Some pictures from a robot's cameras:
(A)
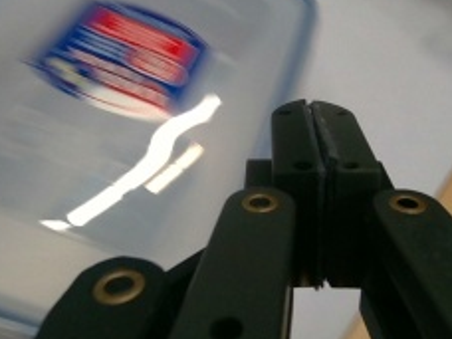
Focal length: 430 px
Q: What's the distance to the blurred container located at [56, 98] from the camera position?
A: The blurred container located at [56, 98] sits about 227 millimetres away.
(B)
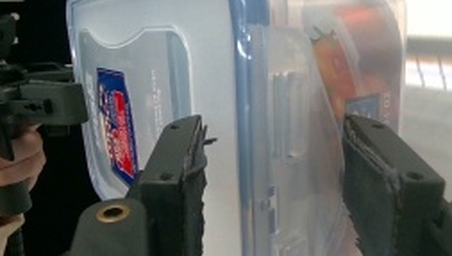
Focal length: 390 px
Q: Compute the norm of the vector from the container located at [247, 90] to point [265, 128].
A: It's about 10 millimetres.
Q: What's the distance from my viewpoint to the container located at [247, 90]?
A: It's about 89 millimetres away.
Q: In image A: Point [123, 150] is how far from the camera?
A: I'd say 218 millimetres.
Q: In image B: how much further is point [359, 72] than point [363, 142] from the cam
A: Around 25 millimetres deeper.
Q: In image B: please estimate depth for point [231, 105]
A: Estimated at 98 millimetres.
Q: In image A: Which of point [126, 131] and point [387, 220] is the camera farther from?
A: The farther one is point [126, 131].
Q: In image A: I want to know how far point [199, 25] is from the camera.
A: Point [199, 25] sits about 275 millimetres away.
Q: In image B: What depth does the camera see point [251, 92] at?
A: Maybe 89 millimetres.
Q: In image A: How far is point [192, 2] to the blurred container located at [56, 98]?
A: It comes to 114 millimetres.
